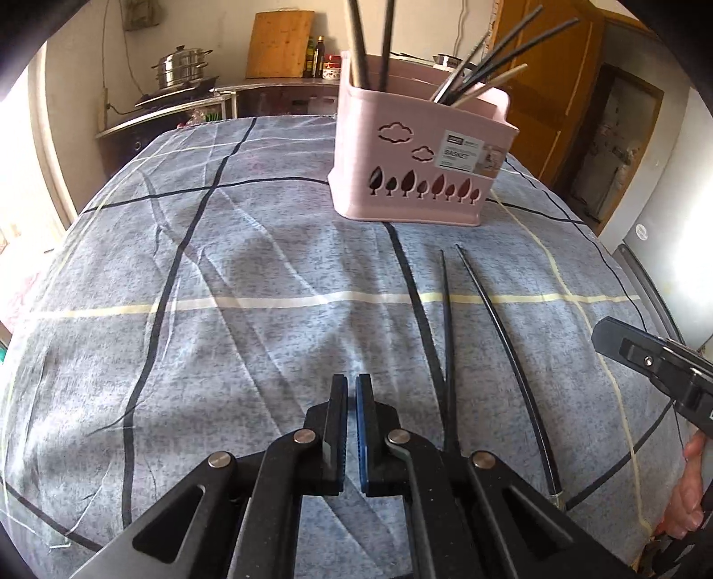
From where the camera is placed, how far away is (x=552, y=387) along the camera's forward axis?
0.143 m

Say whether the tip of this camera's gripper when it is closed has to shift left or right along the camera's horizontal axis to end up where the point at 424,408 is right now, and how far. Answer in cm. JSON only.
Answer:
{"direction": "right", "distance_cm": 3.6}

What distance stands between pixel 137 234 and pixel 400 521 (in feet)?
0.920

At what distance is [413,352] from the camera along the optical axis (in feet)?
0.490

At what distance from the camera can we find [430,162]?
0.190m

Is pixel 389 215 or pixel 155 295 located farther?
pixel 389 215

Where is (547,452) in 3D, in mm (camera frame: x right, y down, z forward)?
(116, 84, 116)

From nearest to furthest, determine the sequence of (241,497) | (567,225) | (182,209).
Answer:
(241,497), (182,209), (567,225)

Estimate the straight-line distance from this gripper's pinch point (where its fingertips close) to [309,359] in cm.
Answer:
2.6

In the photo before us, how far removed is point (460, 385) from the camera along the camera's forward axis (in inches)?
5.50

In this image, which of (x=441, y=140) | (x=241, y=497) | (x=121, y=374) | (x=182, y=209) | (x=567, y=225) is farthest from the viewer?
(x=567, y=225)

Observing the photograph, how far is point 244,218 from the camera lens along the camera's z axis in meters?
0.201

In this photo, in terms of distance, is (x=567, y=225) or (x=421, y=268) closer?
(x=421, y=268)

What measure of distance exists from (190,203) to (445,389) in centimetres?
26.0

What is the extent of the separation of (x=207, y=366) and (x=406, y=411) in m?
0.104

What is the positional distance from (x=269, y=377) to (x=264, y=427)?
2.6 centimetres

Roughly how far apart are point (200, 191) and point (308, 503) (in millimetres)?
275

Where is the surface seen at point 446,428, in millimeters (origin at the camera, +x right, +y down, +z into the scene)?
(47, 59, 125)

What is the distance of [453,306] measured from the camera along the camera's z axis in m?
0.173

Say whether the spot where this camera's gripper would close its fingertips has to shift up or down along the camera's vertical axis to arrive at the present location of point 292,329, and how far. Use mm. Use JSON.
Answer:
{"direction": "up", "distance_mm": 25}

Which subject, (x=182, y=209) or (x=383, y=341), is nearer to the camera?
(x=383, y=341)

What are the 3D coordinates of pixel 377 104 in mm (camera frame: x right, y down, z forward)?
(16, -140, 146)

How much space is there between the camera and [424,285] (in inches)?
7.11

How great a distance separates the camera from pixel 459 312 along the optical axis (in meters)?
0.171

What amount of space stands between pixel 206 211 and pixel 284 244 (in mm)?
92

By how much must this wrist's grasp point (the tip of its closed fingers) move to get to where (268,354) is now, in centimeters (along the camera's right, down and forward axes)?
(-4.4, -1.3, 0.6)

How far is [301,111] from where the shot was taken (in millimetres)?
1156
